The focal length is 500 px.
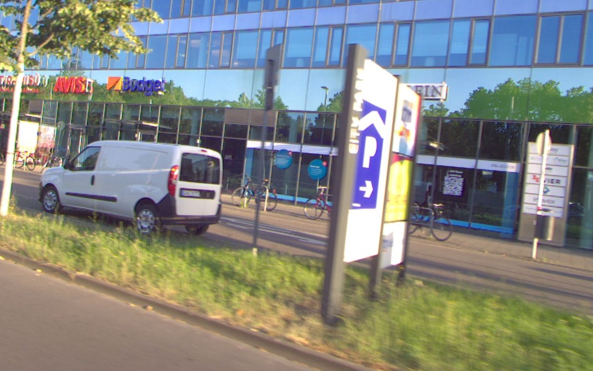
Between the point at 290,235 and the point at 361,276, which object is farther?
the point at 290,235

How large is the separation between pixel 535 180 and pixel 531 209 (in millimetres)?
884

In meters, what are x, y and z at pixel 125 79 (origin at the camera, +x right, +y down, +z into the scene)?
(-8.79, -5.23, 25.04)

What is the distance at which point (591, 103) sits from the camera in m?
16.2

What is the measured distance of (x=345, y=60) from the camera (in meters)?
5.25

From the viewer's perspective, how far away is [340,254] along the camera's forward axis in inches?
211

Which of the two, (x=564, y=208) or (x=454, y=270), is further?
(x=564, y=208)

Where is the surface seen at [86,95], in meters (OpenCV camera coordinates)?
(-11.73, -4.81, 26.98)

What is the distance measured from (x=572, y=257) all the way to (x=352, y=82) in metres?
12.2

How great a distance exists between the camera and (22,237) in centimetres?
718

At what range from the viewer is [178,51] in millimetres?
24043

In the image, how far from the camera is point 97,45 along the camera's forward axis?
8.68 m

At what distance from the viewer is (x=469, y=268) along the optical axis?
36.6 feet

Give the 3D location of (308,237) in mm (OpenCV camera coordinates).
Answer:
(295, 1302, 13235)

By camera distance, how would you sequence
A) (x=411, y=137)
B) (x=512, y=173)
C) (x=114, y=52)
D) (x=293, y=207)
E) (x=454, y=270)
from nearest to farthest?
1. (x=411, y=137)
2. (x=114, y=52)
3. (x=454, y=270)
4. (x=512, y=173)
5. (x=293, y=207)

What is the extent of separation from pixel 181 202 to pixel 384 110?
496 centimetres

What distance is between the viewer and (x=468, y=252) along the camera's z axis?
44.8ft

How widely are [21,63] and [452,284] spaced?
8822 mm

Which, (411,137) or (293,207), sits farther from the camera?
(293,207)

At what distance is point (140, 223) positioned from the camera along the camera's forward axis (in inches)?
388

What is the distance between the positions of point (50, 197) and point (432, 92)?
1300 centimetres

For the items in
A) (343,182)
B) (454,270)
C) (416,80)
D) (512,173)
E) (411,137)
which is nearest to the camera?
(343,182)

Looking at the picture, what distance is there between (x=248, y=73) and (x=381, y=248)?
659 inches
